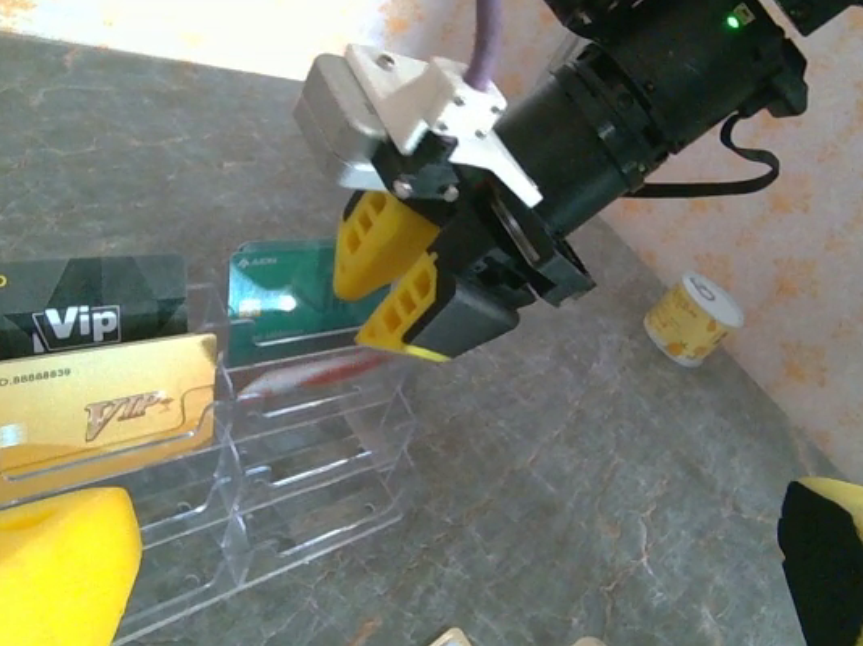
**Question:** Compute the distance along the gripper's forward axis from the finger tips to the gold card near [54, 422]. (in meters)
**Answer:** 0.11

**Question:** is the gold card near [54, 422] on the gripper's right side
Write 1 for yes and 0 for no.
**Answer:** 0

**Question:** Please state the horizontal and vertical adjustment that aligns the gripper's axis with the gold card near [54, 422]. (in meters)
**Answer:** 0.15 to the left, 0.08 down

